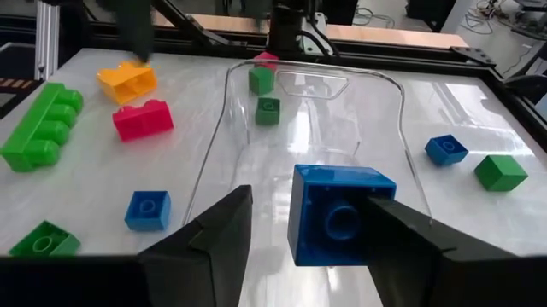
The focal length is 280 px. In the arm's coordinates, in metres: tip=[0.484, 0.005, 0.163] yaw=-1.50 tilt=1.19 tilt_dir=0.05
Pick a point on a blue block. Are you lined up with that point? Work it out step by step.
Blue block: at (331, 188)
Going straight down, the gripper lands at: (301, 201)
Offset right in the picture ~ 0.007 m
Offset up in the picture ~ -0.009 m, after correcting for the viewing angle (in raw pixels, the point is above the landing spot)
Picture right, in the arm's axes = (cos(yaw), sin(yaw)) = (cos(-1.50), sin(-1.50)) = (0.071, -0.997)
Picture up, in the arm's axes = (-sin(yaw), cos(yaw)) = (0.997, 0.071)
Move = offset right * picture right + offset up * picture up = 0.007 * (0.071, -0.997) + (-0.009) * (0.997, 0.071) = (-0.008, -0.008) m
Target = tip + move = (0.484, 0.005) + (-0.008, -0.008) = (0.476, -0.003) m
Length of the move = sqrt((-0.008)**2 + (-0.008)**2) = 0.011 m
Lined up (within 0.02 m)? 0.011 < 0.02, so yes
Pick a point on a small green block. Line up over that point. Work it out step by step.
Small green block: at (500, 173)
Going straight down, the gripper lands at: (301, 201)
Offset right in the picture ~ 0.245 m
Offset up in the picture ~ 0.142 m
Picture right, in the arm's axes = (cos(yaw), sin(yaw)) = (cos(-1.50), sin(-1.50)) = (0.071, -0.997)
Picture up, in the arm's axes = (-sin(yaw), cos(yaw)) = (0.997, 0.071)
Move = offset right * picture right + offset up * picture up = 0.245 * (0.071, -0.997) + 0.142 * (0.997, 0.071) = (0.159, -0.234) m
Target = tip + move = (0.484, 0.005) + (0.159, -0.234) = (0.643, -0.229) m
Length of the move = sqrt(0.159**2 + (-0.234)**2) = 0.283 m
Already lined up (within 0.02 m)? 0.283 >= 0.02, so no
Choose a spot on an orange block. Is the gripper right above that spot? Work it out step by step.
Orange block: at (128, 81)
Going straight down, the gripper lands at: (301, 201)
Offset right in the picture ~ -0.212 m
Offset up in the picture ~ 0.287 m
Picture right, in the arm's axes = (cos(yaw), sin(yaw)) = (cos(-1.50), sin(-1.50)) = (0.071, -0.997)
Picture up, in the arm's axes = (-sin(yaw), cos(yaw)) = (0.997, 0.071)
Move = offset right * picture right + offset up * picture up = -0.212 * (0.071, -0.997) + 0.287 * (0.997, 0.071) = (0.271, 0.232) m
Target = tip + move = (0.484, 0.005) + (0.271, 0.232) = (0.755, 0.237) m
Length of the move = sqrt(0.271**2 + 0.232**2) = 0.357 m
Lined up (within 0.02 m)? 0.357 >= 0.02, so no
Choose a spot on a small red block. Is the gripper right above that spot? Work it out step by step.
Small red block: at (145, 120)
Going straight down, the gripper lands at: (301, 201)
Offset right in the picture ~ -0.163 m
Offset up in the picture ~ 0.207 m
Picture right, in the arm's axes = (cos(yaw), sin(yaw)) = (cos(-1.50), sin(-1.50)) = (0.071, -0.997)
Picture up, in the arm's axes = (-sin(yaw), cos(yaw)) = (0.997, 0.071)
Move = offset right * picture right + offset up * picture up = -0.163 * (0.071, -0.997) + 0.207 * (0.997, 0.071) = (0.195, 0.177) m
Target = tip + move = (0.484, 0.005) + (0.195, 0.177) = (0.679, 0.182) m
Length of the move = sqrt(0.195**2 + 0.177**2) = 0.263 m
Lined up (within 0.02 m)? 0.263 >= 0.02, so no
